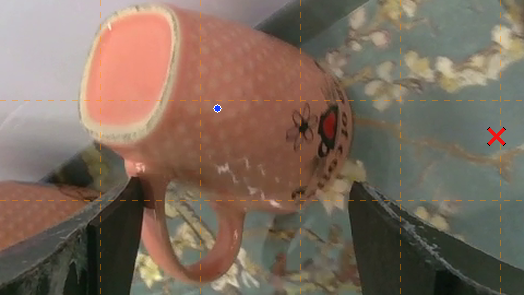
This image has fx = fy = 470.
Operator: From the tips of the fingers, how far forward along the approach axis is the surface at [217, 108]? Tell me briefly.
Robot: Close to 0.8 cm.
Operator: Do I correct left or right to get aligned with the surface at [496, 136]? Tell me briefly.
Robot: Should be right.
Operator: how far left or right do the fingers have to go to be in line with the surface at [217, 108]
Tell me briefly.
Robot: It comes to 0.8 cm to the left.
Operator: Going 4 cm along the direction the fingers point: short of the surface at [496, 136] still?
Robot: no
